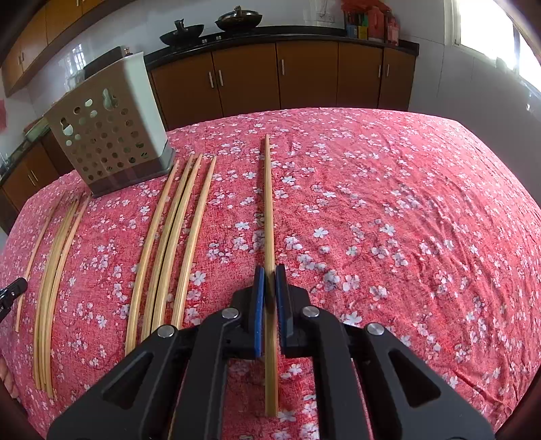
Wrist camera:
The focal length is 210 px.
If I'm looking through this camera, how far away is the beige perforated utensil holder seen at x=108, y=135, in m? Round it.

0.16 m

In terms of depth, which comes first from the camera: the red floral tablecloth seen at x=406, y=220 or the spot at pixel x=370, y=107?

The red floral tablecloth seen at x=406, y=220

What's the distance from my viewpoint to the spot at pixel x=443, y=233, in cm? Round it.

14 cm

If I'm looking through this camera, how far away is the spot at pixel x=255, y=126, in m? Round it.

0.28 m

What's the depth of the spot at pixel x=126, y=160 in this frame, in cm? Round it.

19 cm

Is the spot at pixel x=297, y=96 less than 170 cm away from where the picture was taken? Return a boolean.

True

